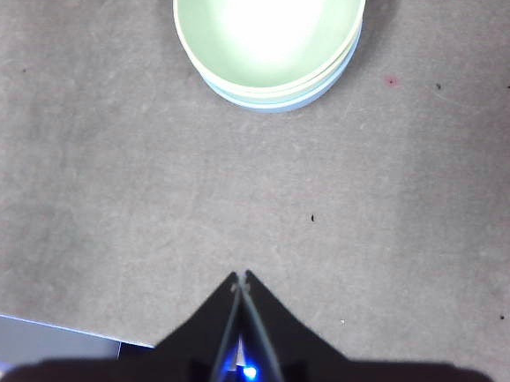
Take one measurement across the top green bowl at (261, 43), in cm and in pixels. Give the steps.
Real size ~ 11.8 cm
Edges: (182, 44), (348, 44)
Size in the image = 348 - 182 = 166 px
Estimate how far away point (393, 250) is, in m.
0.32
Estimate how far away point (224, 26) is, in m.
0.35
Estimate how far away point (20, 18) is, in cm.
44.6
